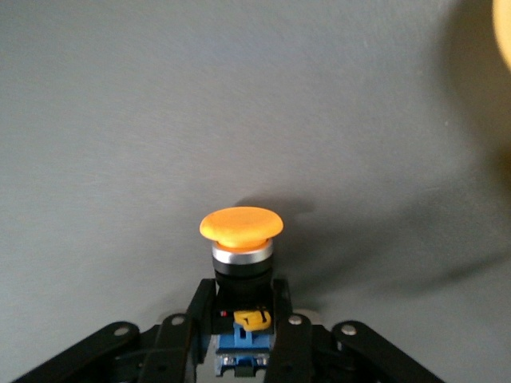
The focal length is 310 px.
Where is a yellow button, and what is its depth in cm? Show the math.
Position in the image: (242, 227)
Opposite edges: (200, 228), (282, 228)
Span in pixels = 282 - 200 = 82 px
Real span: about 3.8 cm
Depth = focal length * real span / span in pixels = 310 * 3.8 / 82 = 14.4 cm
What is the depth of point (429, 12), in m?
0.124
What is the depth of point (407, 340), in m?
0.167
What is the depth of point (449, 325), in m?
0.160
